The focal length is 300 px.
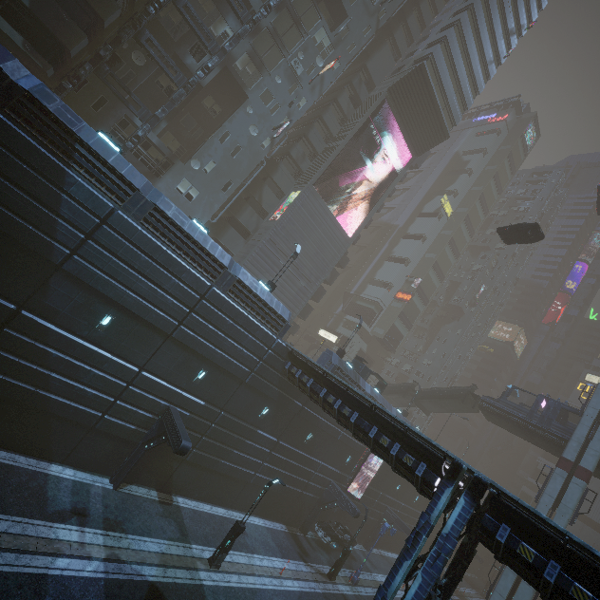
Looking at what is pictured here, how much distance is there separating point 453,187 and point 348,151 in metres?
24.1

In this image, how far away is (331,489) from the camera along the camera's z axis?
1077 inches

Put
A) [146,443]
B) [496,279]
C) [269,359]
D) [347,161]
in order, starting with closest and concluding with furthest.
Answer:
[146,443]
[269,359]
[347,161]
[496,279]

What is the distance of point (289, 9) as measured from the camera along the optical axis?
28420 millimetres

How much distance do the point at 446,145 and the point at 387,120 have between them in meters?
25.7

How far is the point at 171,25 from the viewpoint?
2407 centimetres

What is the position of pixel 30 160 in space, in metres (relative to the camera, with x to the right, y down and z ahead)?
(-10.89, -5.62, 12.31)

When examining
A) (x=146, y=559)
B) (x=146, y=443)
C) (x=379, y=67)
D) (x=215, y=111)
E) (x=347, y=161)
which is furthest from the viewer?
(x=347, y=161)

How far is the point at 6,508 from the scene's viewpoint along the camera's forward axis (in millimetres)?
11901

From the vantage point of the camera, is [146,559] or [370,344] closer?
[146,559]

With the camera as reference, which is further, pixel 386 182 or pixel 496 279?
pixel 496 279

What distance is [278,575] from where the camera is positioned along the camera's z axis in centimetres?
1942

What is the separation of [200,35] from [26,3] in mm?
10614

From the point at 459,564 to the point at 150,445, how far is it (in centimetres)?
1554

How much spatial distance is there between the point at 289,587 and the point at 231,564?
471cm

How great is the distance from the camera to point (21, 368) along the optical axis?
13.7 metres

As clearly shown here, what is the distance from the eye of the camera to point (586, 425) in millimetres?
27652

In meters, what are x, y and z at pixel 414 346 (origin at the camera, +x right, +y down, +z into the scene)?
(26.56, 10.71, 70.53)

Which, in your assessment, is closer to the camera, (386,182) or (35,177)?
(35,177)

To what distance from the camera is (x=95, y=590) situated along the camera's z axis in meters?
11.5

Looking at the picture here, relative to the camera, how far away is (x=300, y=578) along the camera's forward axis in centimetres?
2072

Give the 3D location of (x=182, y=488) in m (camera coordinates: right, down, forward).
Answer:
(-7.68, 12.35, 19.86)

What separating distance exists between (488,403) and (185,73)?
1769 inches
